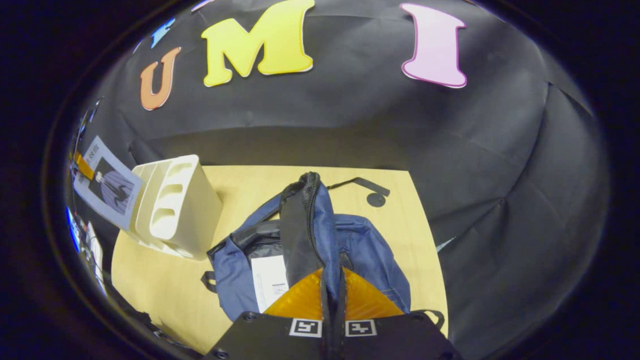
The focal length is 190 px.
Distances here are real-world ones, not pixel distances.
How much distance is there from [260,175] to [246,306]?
47.6 cm

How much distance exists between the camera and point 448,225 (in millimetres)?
686

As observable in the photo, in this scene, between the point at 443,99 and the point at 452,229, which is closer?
the point at 443,99

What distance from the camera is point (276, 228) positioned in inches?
15.08

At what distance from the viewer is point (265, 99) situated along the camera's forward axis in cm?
48.1

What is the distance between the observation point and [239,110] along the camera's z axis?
0.51m

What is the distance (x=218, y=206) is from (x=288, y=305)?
51.1 centimetres

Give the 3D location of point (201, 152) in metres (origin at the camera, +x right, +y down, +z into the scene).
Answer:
(-0.477, -0.144, 0.642)

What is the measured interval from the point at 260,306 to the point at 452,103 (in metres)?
0.71

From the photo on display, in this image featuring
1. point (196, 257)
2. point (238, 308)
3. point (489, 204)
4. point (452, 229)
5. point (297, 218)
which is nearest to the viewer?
point (297, 218)

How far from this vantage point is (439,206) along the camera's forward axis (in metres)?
0.64

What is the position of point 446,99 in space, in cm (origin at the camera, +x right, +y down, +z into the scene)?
(32.4, -26.2, 37.4)

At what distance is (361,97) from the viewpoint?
1.420 feet

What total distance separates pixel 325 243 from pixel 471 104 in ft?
1.85

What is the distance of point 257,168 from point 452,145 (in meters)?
0.68

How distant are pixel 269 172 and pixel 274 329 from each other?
0.62m

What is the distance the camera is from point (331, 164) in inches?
25.25

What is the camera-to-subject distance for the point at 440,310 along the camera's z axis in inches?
9.61

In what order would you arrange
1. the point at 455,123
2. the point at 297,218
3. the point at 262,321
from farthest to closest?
the point at 455,123 → the point at 297,218 → the point at 262,321

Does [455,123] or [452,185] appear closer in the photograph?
[455,123]

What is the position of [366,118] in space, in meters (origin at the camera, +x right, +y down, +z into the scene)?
(0.123, -0.194, 0.476)

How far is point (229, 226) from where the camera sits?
1.530 feet

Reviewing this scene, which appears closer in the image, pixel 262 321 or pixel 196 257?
pixel 262 321
